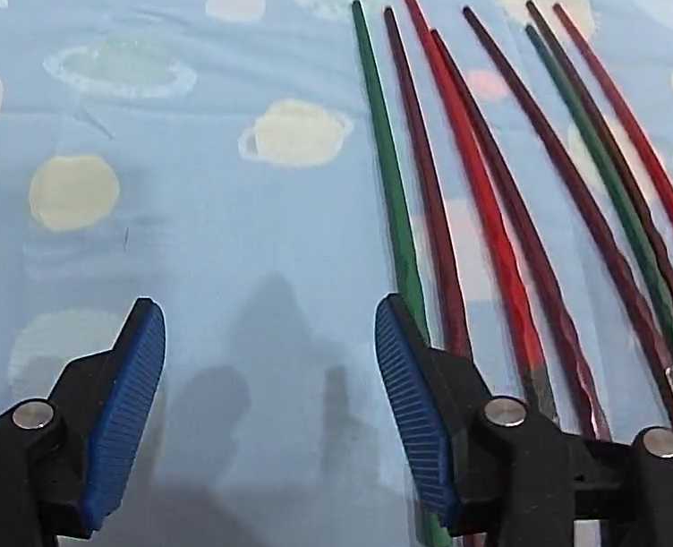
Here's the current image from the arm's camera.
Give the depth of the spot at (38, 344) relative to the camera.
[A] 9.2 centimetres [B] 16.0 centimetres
B
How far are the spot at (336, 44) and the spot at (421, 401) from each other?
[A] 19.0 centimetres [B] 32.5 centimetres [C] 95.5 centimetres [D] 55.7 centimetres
A
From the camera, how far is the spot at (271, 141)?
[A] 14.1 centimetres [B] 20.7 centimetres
B
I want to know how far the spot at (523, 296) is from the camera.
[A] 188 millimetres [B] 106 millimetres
A
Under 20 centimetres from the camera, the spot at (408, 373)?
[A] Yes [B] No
A
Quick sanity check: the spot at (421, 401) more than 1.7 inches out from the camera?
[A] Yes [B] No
A
